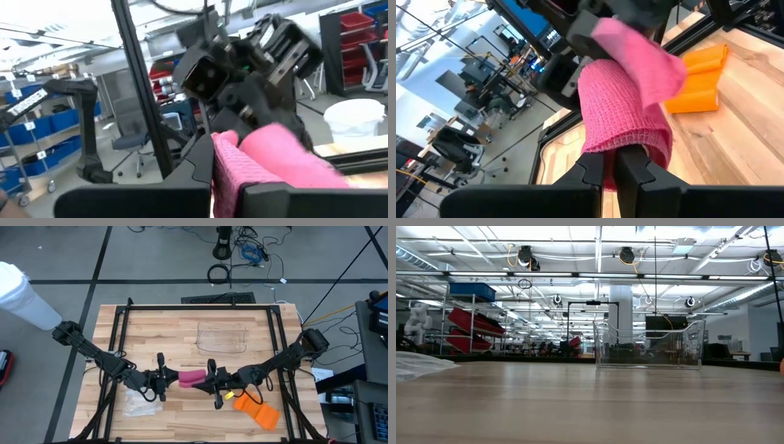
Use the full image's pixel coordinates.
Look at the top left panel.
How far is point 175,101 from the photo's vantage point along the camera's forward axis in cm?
231.8

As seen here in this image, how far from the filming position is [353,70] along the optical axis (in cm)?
337.8

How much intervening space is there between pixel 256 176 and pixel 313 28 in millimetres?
4998

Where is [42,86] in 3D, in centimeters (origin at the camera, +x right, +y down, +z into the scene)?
(-39.0, -6.2, 49.8)

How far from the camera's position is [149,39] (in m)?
4.487

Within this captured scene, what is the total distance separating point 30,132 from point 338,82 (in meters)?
5.066

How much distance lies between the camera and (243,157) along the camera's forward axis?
7.8cm

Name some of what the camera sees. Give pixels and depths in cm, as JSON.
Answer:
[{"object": "bandage", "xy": [278, 157], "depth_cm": 11.5}]

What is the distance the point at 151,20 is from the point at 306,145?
173.84 inches

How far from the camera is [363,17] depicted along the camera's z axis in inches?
134.98

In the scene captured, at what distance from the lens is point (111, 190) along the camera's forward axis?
0.034 metres

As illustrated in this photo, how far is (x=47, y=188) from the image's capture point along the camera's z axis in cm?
291.9

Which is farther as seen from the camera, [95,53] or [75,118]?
[95,53]

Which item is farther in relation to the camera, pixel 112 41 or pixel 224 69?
pixel 112 41

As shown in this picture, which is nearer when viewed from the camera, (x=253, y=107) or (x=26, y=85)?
(x=253, y=107)

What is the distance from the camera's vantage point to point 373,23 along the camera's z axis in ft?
10.631

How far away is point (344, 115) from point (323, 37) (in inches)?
116.91

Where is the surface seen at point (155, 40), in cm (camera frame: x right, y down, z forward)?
(-91.5, -159.9, 447.4)
